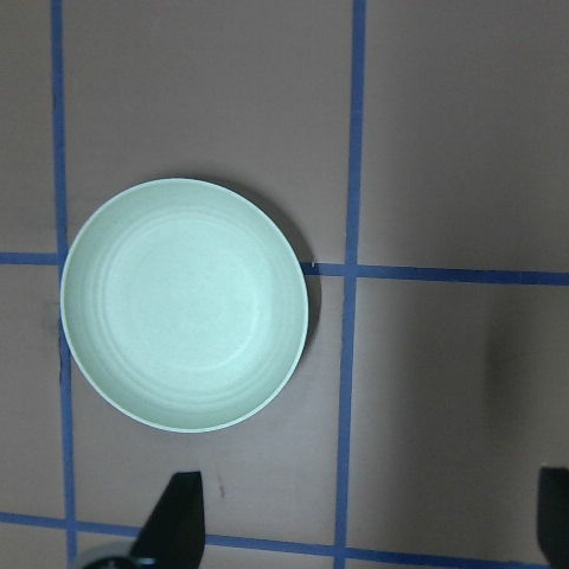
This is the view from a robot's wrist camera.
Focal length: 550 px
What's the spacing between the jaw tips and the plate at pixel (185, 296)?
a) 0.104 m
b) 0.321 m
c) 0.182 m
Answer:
b
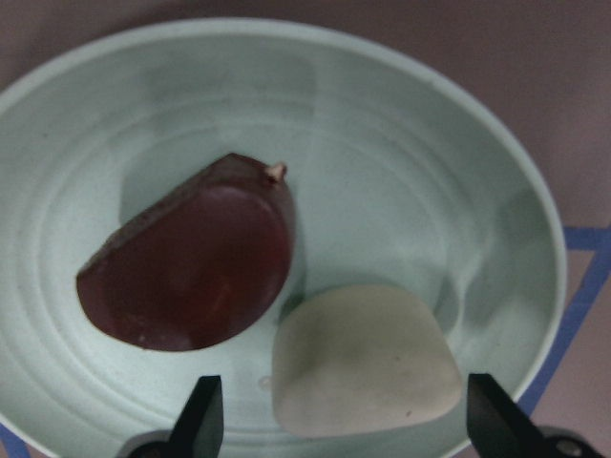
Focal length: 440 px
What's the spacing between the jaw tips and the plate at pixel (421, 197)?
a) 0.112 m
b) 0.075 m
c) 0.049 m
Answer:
b
